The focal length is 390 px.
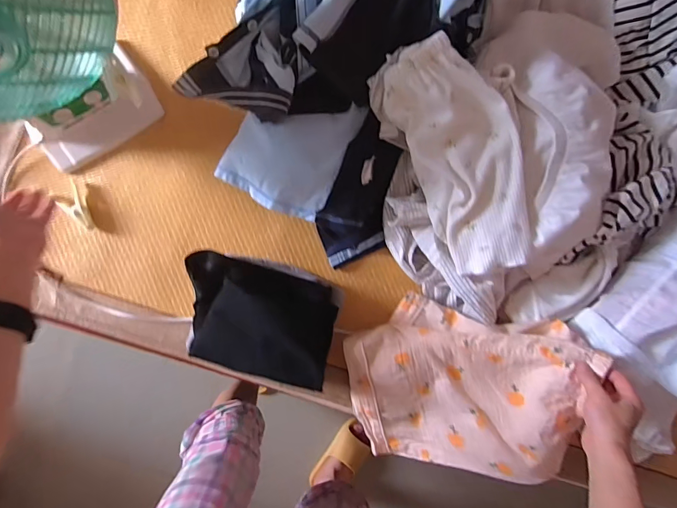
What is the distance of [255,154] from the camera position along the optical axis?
567mm

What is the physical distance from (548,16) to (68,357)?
131.9cm

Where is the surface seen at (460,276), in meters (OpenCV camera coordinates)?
(0.170, 0.031, 0.555)

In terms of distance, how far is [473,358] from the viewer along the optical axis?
57.7cm

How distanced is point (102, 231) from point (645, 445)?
0.93 m

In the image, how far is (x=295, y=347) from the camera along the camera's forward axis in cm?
55.5

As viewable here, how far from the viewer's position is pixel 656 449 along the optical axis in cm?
63.9

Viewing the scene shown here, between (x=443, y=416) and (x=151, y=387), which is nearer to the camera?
(x=443, y=416)

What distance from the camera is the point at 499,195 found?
507 millimetres

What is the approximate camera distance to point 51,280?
593mm

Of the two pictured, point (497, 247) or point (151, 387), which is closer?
point (497, 247)

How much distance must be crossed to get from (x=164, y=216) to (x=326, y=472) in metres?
0.79

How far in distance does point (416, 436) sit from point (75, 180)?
2.257 ft

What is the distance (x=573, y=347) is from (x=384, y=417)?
293 mm

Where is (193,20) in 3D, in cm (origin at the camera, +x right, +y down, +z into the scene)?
(-23.1, -37.3, 60.8)

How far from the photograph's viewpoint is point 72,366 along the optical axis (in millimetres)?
1056

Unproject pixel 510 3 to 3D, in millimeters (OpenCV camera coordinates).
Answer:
(242, -354, 562)

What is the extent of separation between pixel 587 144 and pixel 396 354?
371 millimetres

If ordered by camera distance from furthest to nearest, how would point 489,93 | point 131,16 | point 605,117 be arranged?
1. point 131,16
2. point 605,117
3. point 489,93

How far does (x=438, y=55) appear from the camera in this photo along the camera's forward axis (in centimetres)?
46.6

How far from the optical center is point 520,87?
539mm

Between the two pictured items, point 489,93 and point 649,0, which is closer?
point 489,93

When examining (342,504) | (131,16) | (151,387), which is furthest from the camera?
(151,387)
